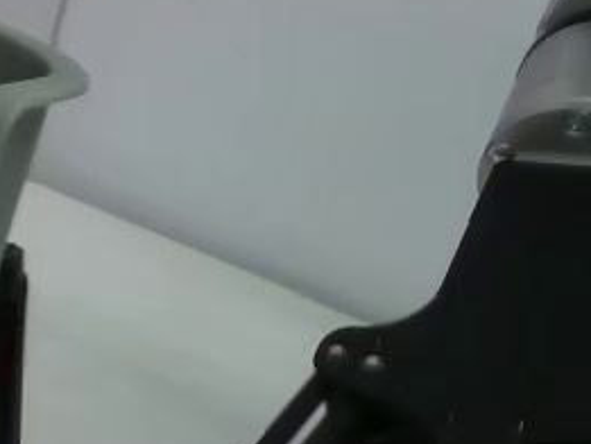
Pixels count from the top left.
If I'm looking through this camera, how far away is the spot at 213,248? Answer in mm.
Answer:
923 mm
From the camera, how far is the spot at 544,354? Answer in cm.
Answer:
35.1 cm
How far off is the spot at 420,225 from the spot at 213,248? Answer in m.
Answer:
0.142 m
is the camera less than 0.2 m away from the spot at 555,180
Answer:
no
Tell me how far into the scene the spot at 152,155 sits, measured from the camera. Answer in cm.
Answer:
92.5 cm
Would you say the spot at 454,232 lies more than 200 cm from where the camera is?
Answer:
no
